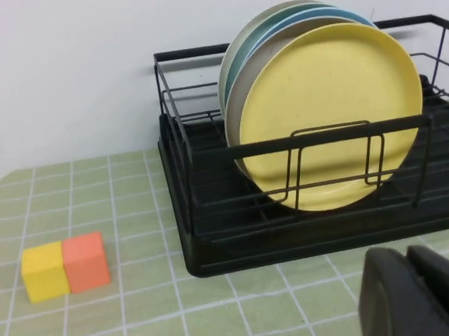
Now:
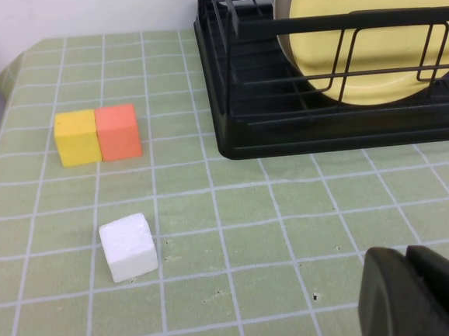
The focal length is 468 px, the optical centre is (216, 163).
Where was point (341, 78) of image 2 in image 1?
[294, 191]
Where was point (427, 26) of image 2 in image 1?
[365, 138]
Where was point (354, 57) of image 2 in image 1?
[305, 169]
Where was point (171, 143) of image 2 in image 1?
[139, 266]
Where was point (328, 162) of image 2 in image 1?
[294, 271]
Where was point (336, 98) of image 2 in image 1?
[294, 207]
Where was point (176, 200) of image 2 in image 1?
[146, 328]
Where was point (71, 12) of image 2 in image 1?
[39, 144]
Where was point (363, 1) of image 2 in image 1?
[305, 120]
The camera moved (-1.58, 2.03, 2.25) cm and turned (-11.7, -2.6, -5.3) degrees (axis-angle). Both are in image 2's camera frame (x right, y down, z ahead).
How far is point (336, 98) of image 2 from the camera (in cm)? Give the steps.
Match in image 1: (294, 207)
Lens distortion: small
Without the rotation = (294, 207) rotated by (11.7, 2.6, 5.3) degrees = (316, 119)
Disparity in y = 119 − 98 = 21 px
Pixels from centre = 119 − 163 = -44 px
Depth = (focal length × move down − pixels from centre × move ahead) ÷ disparity = (468 × 2.03 − (-44) × 2.25) ÷ 21 = (950.04 − (-99)) ÷ 21 = 1049.04 ÷ 21 = 50.0 cm
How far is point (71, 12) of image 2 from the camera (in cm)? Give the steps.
Match in image 1: (39, 144)
Lens distortion: small
Without the rotation = (39, 144) rotated by (11.7, 2.6, 5.3) degrees = (65, 31)
Disparity in y = 31 − 12 = 19 px
Pixels from centre = 31 − 163 = -132 px
Depth = (focal length × move down − pixels from centre × move ahead) ÷ disparity = (468 × 2.03 − (-132) × 2.25) ÷ 19 = (950.04 − (-297)) ÷ 19 = 1247.04 ÷ 19 = 65.6 cm
